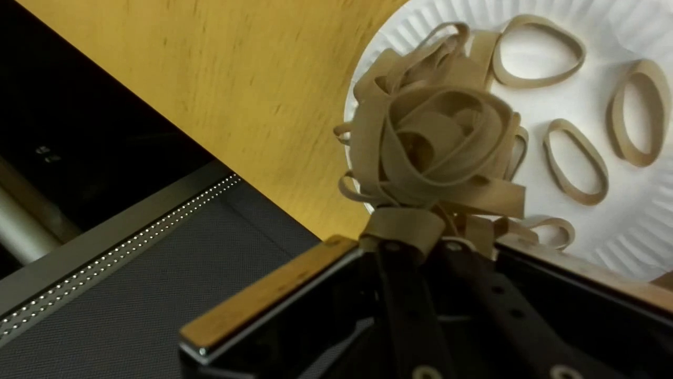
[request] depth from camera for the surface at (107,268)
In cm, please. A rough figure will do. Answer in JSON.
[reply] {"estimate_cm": 37}
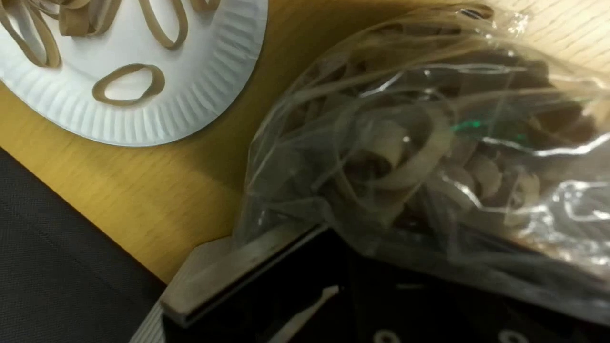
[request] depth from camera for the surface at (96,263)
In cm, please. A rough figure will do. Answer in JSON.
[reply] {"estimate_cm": 35}
